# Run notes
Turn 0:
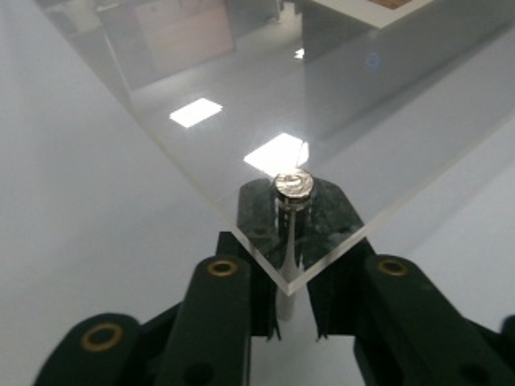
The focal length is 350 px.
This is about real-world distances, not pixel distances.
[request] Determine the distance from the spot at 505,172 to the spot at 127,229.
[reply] 17.4cm
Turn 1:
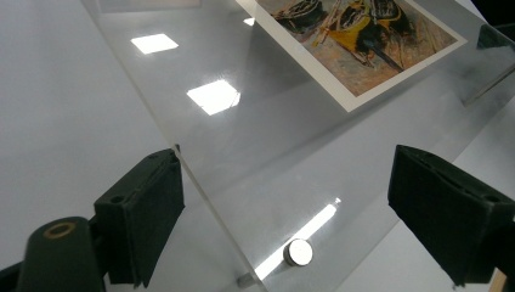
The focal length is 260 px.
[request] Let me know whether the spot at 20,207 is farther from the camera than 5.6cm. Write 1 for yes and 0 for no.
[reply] 1
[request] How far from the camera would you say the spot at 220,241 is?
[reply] 13.4cm
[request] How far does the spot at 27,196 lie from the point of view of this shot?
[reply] 11.1cm
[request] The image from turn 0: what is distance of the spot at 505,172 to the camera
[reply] 16.6cm
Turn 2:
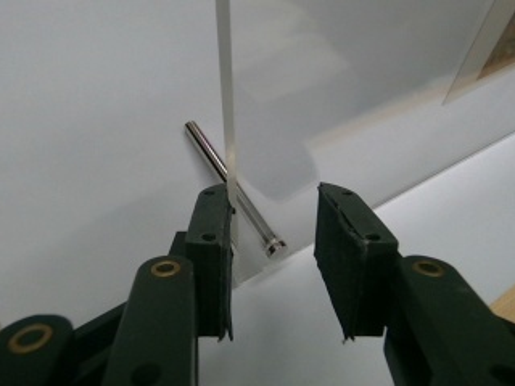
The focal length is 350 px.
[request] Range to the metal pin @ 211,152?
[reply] 15.1cm
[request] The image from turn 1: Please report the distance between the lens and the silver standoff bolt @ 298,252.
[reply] 8.0cm
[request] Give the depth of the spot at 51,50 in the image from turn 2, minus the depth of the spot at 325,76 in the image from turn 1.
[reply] 2.4cm
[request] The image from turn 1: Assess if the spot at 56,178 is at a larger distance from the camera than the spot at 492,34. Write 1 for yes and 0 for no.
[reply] 0
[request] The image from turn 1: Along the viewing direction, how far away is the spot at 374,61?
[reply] 16.0cm
